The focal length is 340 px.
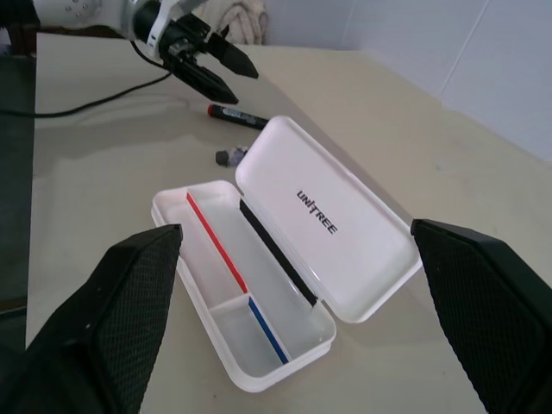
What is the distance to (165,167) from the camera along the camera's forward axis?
0.38 metres

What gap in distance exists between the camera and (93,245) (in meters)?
0.29

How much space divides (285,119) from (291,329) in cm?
19.1

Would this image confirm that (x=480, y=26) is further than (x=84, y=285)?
Yes

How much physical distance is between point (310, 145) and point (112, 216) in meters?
0.19

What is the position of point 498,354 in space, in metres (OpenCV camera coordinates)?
(0.044, 0.029, 0.064)

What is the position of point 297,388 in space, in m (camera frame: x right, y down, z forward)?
(0.017, 0.125, 0.230)

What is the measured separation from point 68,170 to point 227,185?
0.17m

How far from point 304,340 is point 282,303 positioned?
34 mm

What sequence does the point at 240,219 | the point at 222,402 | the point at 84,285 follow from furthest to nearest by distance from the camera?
1. the point at 240,219
2. the point at 222,402
3. the point at 84,285

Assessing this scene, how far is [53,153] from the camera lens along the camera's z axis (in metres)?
0.36

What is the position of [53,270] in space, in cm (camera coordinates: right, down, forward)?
(-17.1, 5.0, 26.2)

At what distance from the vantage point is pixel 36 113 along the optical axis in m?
0.41

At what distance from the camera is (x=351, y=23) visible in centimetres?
92.7

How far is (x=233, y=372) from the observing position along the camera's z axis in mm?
217

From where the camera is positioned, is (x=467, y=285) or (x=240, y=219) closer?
(x=467, y=285)

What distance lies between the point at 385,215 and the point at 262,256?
0.365ft

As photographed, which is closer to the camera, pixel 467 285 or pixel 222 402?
pixel 467 285

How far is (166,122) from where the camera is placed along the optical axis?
1.488 feet

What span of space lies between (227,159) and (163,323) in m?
0.34

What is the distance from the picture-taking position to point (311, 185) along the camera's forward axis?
30.0cm

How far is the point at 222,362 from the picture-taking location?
0.22 meters

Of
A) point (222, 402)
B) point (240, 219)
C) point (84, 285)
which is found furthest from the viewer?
point (240, 219)
